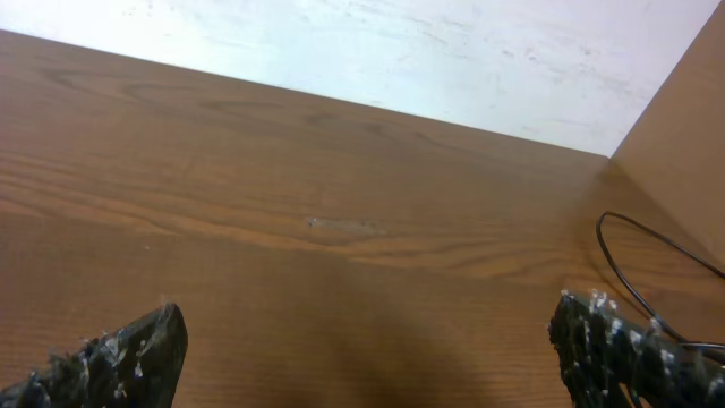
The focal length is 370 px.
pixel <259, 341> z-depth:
0.252m
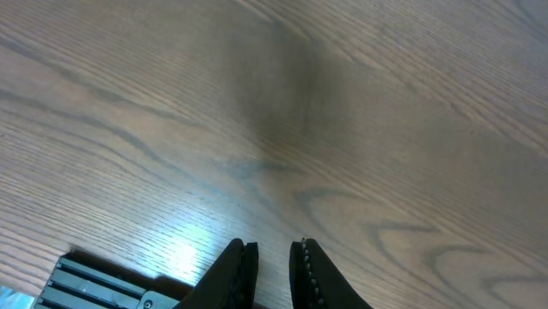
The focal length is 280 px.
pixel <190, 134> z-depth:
0.374m
